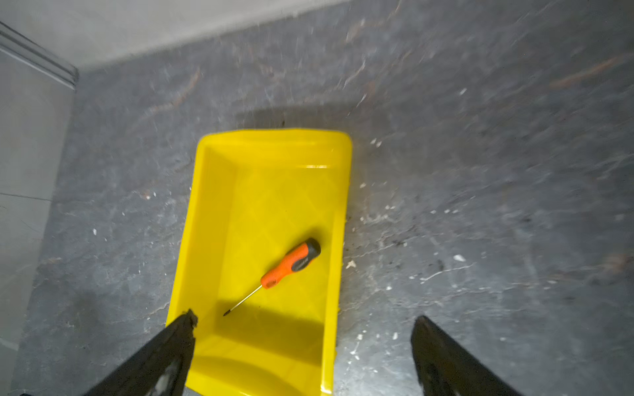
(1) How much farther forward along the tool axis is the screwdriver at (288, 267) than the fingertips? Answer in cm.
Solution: Roughly 13.8 cm.
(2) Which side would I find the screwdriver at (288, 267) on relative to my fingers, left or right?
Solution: Left.
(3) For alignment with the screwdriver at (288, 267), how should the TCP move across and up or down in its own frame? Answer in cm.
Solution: 2.0 cm left, 10.2 cm down.
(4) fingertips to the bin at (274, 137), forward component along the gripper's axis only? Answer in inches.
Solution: Roughly 7.1 in.
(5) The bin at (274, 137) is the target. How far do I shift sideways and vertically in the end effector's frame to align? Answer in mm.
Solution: 33 mm left, 32 mm up.
